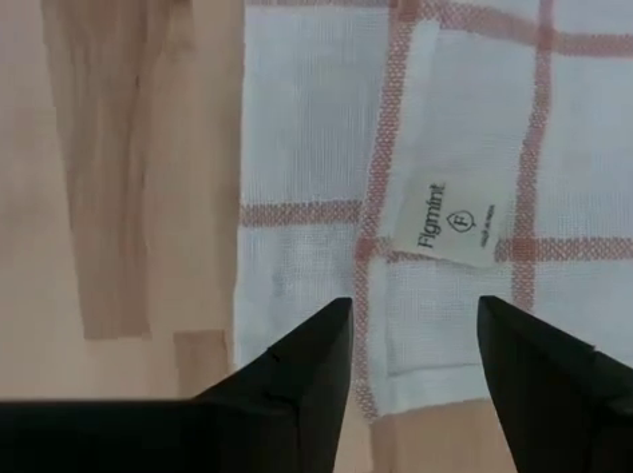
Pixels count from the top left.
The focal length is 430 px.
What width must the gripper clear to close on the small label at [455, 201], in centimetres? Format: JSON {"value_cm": 3.1}
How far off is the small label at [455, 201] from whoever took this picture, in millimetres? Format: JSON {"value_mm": 134}
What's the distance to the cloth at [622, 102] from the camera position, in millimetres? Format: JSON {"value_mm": 137}
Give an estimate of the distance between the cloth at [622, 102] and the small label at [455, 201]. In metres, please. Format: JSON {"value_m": 0.063}
